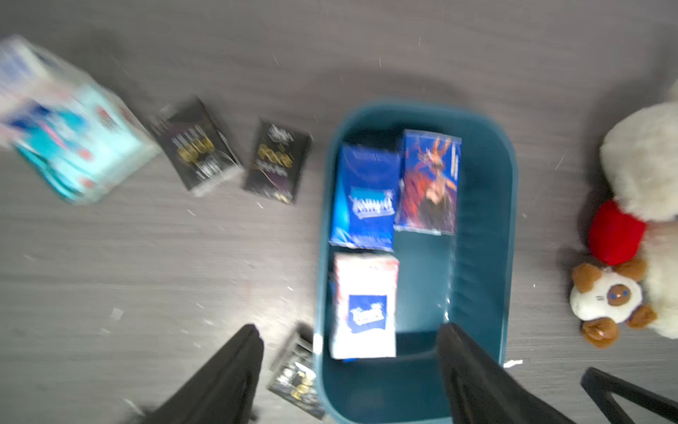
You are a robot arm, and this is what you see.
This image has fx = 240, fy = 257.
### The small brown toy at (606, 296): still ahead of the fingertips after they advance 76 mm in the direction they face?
yes

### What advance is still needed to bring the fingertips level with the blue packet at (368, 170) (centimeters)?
In the gripper's forward direction, the gap from the tips to the blue packet at (368, 170) measures 11.5 cm.

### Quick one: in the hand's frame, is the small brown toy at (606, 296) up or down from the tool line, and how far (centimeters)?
For the arm to point straight at the small brown toy at (606, 296), its up/down shift in the tool frame is 12.0 cm down.

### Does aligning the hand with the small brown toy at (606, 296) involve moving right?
yes

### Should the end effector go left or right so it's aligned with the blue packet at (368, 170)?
From the hand's current position, the blue packet at (368, 170) is to the right.

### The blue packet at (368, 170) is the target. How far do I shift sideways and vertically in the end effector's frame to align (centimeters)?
The in-plane displacement from the gripper axis to the blue packet at (368, 170) amounts to 1.9 cm right and 2.6 cm up.

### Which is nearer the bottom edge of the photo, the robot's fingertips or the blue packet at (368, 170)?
The robot's fingertips are closer to the bottom edge than the blue packet at (368, 170).

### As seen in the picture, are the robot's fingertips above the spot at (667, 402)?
Yes.

